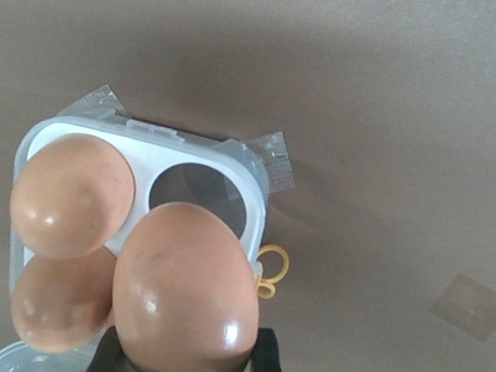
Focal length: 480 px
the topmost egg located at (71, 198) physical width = 0.05 meters.
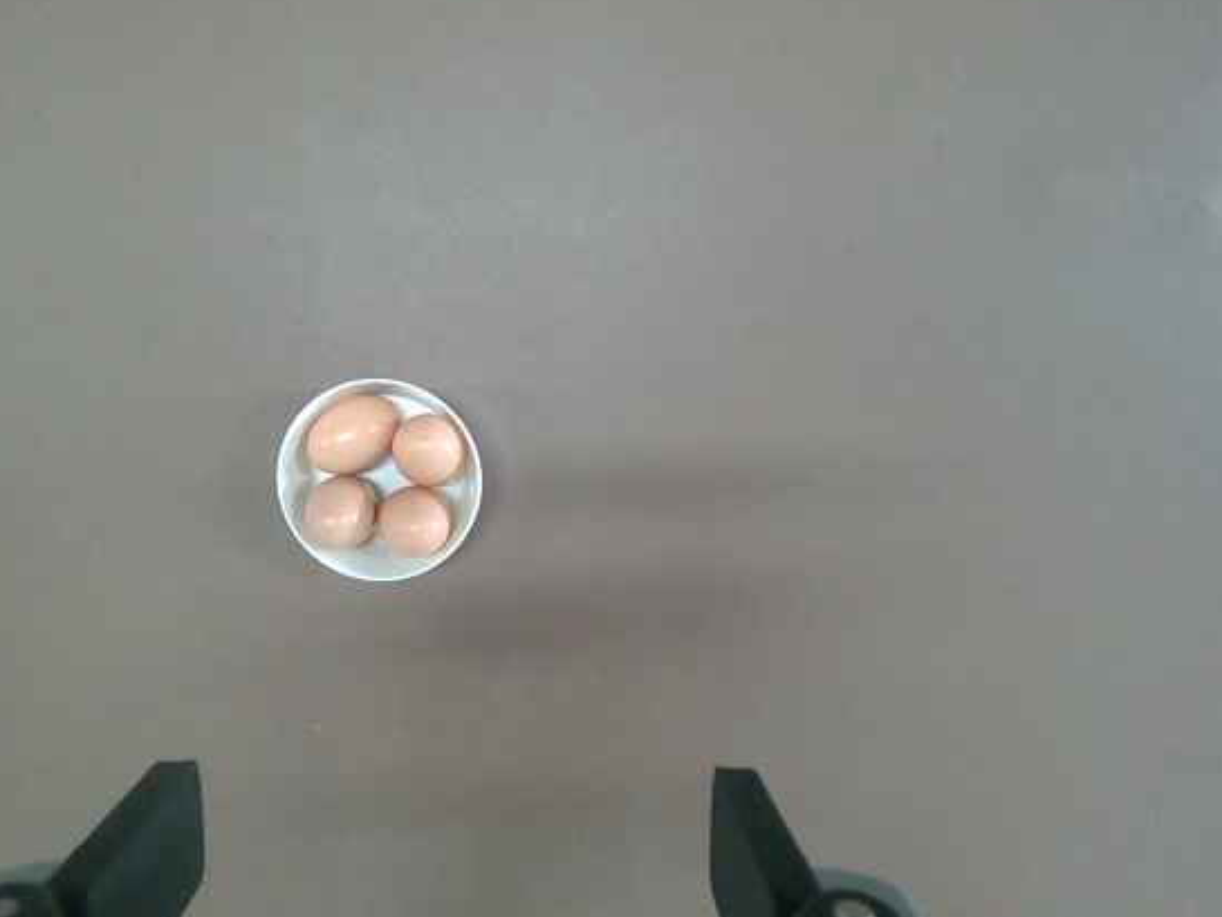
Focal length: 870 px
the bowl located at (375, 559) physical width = 0.12 meters.
